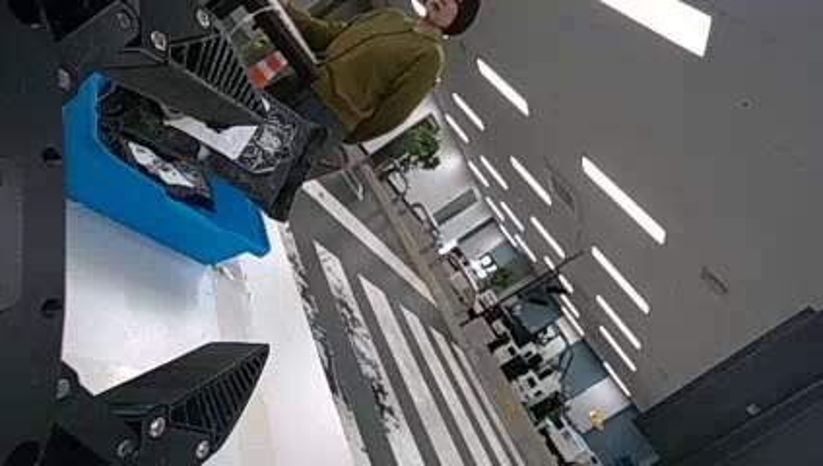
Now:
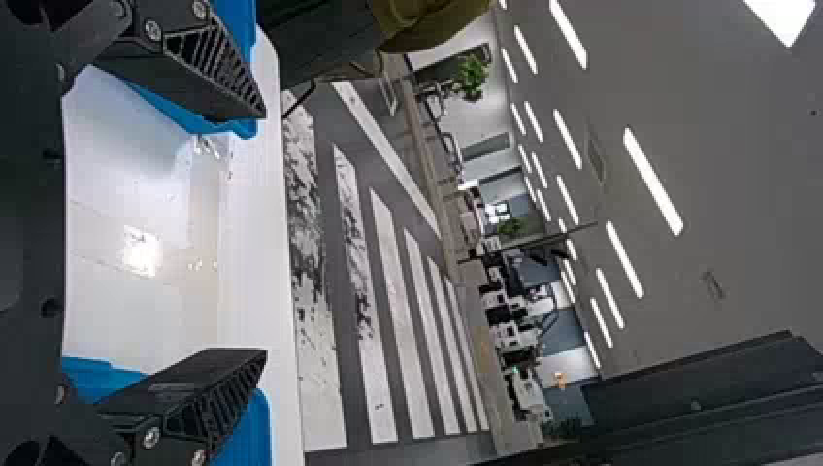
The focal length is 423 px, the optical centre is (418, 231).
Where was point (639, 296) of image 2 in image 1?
[645, 311]
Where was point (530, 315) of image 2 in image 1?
[546, 359]
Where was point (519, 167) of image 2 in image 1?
[491, 218]
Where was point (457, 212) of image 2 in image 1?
[445, 276]
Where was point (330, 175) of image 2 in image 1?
[318, 271]
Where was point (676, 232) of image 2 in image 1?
[660, 240]
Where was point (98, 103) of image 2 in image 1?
[117, 258]
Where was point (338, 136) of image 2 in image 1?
[316, 232]
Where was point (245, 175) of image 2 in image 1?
[261, 291]
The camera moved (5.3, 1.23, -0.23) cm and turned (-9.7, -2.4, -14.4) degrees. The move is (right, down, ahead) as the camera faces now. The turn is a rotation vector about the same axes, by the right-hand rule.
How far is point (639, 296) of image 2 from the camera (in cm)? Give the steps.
Match in image 1: (645, 311)
Lens distortion: small
With the camera's turn undone = (645, 311) rotated by (9.7, 2.4, 14.4) degrees = (643, 296)
Shift in x = 643 - 639 = 4 px, too small to triangulate
Depth by eye ≈ 613.0 cm
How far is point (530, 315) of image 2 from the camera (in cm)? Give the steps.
Match in image 1: (546, 359)
Lens distortion: small
With the camera's turn undone = (546, 359) rotated by (9.7, 2.4, 14.4) degrees = (533, 314)
Shift in x = 533 - 530 = 3 px, too small to triangulate
Depth by eye ≈ 896.4 cm
